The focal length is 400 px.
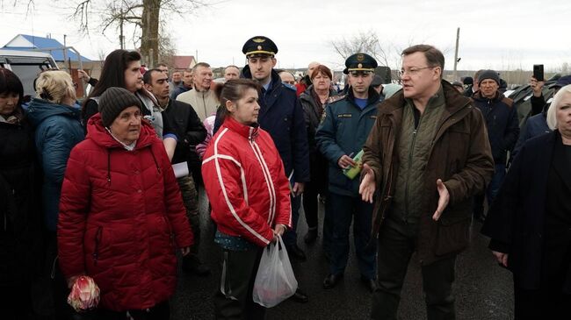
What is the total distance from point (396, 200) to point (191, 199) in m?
2.25

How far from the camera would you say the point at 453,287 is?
13.1 feet

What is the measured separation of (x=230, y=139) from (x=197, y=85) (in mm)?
3412

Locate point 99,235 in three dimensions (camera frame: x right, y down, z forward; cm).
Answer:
(-109, 44, 236)

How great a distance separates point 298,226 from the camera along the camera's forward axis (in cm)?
573

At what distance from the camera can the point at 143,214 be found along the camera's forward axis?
2455 mm

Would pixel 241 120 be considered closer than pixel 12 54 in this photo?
Yes

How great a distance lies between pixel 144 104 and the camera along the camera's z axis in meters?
3.24

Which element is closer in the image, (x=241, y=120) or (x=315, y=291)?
(x=241, y=120)

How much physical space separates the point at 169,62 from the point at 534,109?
27644 mm

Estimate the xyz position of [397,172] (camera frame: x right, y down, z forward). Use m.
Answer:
(0.75, 0.08, 2.70)

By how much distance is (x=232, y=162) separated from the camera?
248 cm

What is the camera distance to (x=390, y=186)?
2699 millimetres

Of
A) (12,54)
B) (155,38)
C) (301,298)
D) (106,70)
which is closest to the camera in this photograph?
(106,70)

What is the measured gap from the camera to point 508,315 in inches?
137

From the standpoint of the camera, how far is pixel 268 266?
2.59 meters

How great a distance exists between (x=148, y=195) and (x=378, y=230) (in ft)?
5.06

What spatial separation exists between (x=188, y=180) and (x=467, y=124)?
275 cm

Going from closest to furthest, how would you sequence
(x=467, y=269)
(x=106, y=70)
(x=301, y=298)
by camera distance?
1. (x=106, y=70)
2. (x=301, y=298)
3. (x=467, y=269)

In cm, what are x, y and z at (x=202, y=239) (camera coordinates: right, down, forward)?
(-108, 104, 522)

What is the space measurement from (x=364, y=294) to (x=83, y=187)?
2681mm

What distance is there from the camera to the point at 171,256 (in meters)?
2.63

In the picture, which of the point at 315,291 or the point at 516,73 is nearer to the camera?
the point at 315,291
